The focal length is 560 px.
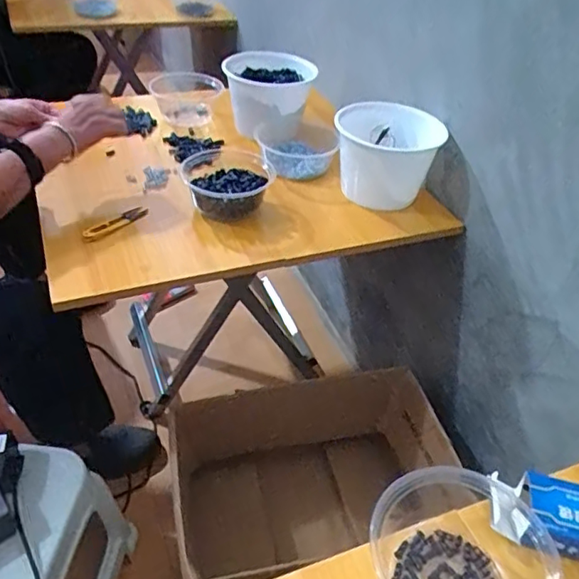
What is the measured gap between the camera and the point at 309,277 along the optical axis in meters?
1.35

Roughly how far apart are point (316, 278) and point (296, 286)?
0.06 metres

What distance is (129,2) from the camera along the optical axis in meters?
1.54

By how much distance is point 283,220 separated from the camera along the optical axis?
0.88 m

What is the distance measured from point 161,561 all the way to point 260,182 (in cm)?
67.7

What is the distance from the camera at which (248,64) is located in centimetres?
102.6

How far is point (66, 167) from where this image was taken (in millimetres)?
1017

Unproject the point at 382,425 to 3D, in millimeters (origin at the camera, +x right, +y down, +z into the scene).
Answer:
(170, 249, 1028)

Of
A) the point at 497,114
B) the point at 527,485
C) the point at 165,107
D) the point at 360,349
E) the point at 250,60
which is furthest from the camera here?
the point at 360,349

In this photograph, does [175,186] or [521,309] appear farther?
[175,186]

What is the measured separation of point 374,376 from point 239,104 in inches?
22.33

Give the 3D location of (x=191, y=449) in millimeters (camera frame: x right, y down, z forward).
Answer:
(-175, 286, 1007)

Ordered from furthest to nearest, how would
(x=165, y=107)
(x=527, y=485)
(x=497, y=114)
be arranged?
(x=165, y=107)
(x=497, y=114)
(x=527, y=485)

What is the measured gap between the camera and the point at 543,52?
67.8cm

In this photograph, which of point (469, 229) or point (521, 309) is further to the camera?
point (469, 229)

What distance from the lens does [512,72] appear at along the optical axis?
727mm

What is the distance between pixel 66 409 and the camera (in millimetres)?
947

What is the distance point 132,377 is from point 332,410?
563 mm

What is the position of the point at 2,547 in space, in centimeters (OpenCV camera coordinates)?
(-34.8, 31.3, 68.3)

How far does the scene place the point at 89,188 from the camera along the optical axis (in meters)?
1.12

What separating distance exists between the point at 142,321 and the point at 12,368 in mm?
465

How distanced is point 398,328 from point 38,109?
84.2 cm

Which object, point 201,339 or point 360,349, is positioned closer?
point 201,339
